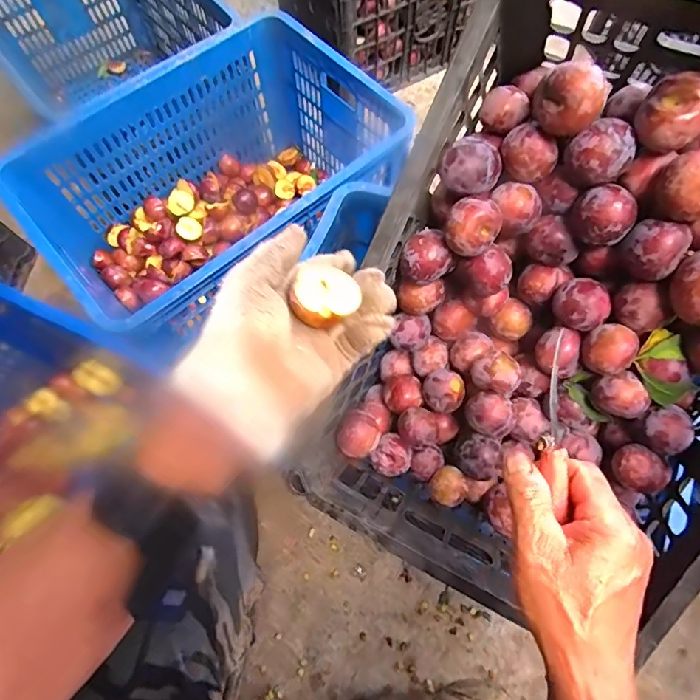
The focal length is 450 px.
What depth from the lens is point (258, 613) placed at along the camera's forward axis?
69.4cm

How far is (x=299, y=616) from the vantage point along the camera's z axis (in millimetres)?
700

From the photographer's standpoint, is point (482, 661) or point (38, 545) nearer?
point (38, 545)

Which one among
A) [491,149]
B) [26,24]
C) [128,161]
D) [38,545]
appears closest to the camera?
[38,545]

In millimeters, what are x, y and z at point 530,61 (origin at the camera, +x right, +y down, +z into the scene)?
(172, -274, 424)

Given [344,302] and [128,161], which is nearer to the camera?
[344,302]

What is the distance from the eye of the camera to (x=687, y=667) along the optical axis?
691 millimetres

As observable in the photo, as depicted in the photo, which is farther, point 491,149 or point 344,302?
point 491,149

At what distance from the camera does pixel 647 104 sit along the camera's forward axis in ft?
1.173

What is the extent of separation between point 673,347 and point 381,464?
0.309m

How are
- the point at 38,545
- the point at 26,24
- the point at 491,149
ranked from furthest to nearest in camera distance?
the point at 26,24 → the point at 491,149 → the point at 38,545

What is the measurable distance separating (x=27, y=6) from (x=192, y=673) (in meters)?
1.357

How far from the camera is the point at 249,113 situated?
89.8cm

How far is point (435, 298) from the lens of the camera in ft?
1.612

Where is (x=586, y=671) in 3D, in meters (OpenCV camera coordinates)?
(0.123, 0.167, 0.232)

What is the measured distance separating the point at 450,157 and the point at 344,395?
0.854 feet

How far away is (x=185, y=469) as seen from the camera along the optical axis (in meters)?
0.270

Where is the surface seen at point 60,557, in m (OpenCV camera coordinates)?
(-0.163, 0.117, 0.251)

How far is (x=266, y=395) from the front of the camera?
28.1cm

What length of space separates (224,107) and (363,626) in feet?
3.099

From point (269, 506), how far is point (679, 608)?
560 millimetres

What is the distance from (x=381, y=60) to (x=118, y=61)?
0.710 m

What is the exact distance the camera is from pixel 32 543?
251 mm
